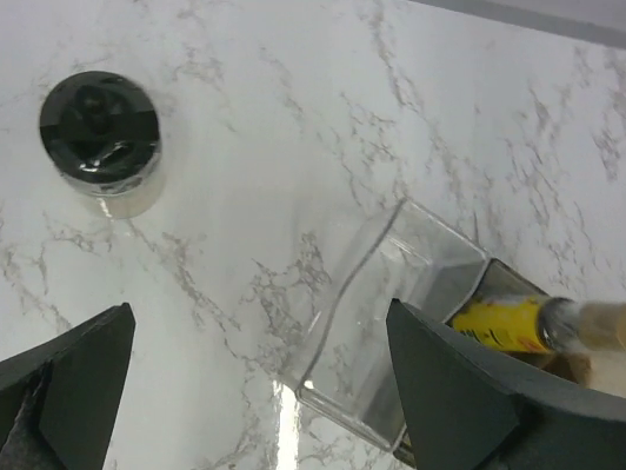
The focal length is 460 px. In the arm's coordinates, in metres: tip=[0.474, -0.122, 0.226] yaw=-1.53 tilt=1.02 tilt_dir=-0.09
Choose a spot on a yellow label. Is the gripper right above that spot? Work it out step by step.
Yellow label: at (500, 322)
Where the gripper would land: (202, 317)
Error right in the picture ≈ 0.203 m
Error up in the picture ≈ -0.003 m
Picture right, in the arm's axes = (cos(yaw), sin(yaw)) = (cos(-1.53), sin(-1.53)) = (0.041, -0.999)
Picture up, in the arm's axes = (-sin(yaw), cos(yaw)) = (0.999, 0.041)
Move = error right * picture right + error up * picture up = 0.203 * (0.041, -0.999) + (-0.003) * (0.999, 0.041) = (0.005, -0.203) m
New position = tip + move = (0.474, -0.122) + (0.005, -0.203) = (0.479, -0.325) m
Distance to move = sqrt(0.005^2 + (-0.203)^2) = 0.203 m
Lined up (within 0.02 m)? 0.203 >= 0.02, so no
